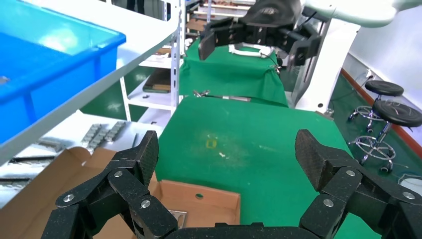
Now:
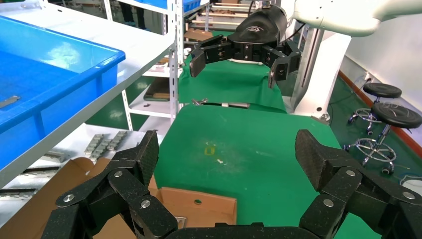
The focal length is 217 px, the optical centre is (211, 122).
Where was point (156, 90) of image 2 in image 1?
[155, 82]
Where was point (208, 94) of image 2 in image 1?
[209, 86]
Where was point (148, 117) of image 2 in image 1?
[147, 108]
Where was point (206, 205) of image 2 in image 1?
[208, 200]
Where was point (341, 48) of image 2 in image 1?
[346, 43]
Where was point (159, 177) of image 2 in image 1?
[159, 169]
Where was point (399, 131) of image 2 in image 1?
[399, 129]
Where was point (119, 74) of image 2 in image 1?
[118, 60]
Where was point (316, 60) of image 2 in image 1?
[319, 56]
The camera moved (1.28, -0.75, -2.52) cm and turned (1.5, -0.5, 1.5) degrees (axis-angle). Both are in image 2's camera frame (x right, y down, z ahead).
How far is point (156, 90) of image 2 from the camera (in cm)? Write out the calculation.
In image 1: (155, 82)
Lens distortion: small
With the camera's turn undone = (155, 82) rotated by (-1.5, 0.5, -1.5) degrees = (156, 89)
Disparity in y = 89 - 90 = -1 px, too small to triangulate
Depth ≈ 187.8 cm
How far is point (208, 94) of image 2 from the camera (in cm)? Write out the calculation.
In image 1: (209, 86)
Lens distortion: small
With the camera's turn undone = (209, 86) rotated by (-1.5, 0.5, -1.5) degrees = (210, 92)
Disparity in x = 210 - 208 = 2 px, too small to triangulate
Depth ≈ 129.1 cm
